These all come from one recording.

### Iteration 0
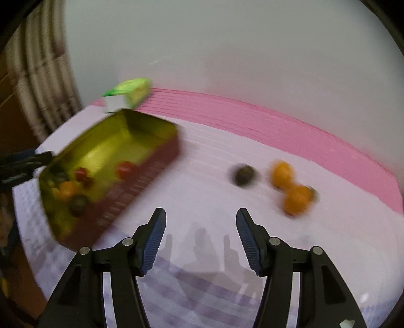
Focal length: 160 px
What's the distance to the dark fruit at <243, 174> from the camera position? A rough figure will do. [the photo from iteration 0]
21 cm
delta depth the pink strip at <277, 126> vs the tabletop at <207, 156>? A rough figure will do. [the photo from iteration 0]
6 cm

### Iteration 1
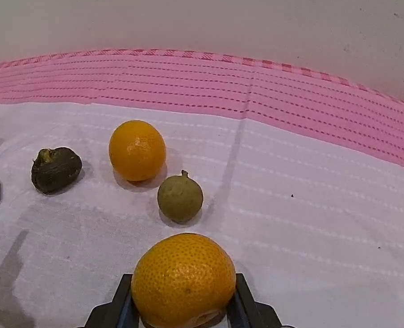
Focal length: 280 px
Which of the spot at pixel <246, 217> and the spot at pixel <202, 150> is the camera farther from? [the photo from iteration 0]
The spot at pixel <202, 150>

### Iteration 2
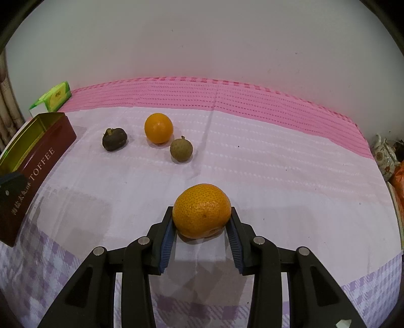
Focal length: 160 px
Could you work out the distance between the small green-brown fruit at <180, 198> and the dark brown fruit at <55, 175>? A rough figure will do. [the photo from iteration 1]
8 cm
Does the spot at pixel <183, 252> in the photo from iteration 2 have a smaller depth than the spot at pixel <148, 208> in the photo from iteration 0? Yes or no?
Yes
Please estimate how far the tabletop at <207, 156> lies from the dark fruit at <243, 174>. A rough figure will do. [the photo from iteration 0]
7 cm
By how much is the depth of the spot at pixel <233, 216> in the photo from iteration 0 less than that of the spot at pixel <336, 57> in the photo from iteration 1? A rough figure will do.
13 cm
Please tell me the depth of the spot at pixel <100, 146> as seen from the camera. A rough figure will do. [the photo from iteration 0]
28 cm
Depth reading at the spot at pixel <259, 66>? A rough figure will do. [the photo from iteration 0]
30 cm
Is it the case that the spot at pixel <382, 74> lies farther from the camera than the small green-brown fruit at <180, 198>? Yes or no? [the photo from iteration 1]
Yes
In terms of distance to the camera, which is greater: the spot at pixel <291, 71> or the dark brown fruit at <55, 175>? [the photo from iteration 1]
The spot at pixel <291, 71>
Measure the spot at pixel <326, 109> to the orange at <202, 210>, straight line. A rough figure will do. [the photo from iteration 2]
45 cm
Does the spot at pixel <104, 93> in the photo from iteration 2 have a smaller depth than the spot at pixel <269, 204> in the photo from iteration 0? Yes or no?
No
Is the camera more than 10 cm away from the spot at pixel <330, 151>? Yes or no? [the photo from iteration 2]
Yes
